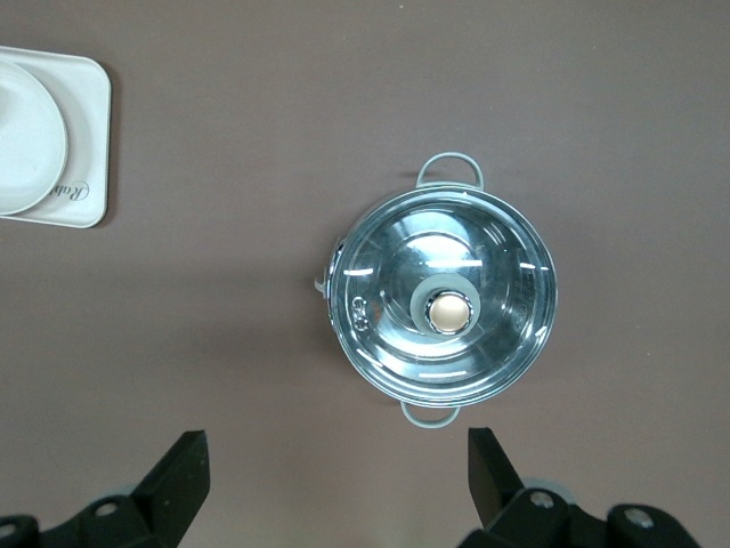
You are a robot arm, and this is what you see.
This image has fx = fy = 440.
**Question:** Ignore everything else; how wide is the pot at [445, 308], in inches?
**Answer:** 9.6 in

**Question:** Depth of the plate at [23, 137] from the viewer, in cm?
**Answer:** 58.7 cm

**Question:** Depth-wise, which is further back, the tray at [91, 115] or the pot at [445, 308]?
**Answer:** The tray

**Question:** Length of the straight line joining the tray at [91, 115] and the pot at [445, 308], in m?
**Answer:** 0.530 m

